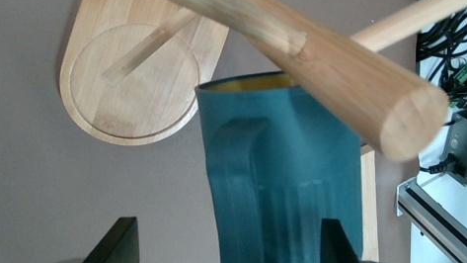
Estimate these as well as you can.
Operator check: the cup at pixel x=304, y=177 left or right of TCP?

right

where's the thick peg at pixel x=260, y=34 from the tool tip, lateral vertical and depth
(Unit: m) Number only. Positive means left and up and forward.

[-0.013, 0.087, -0.035]

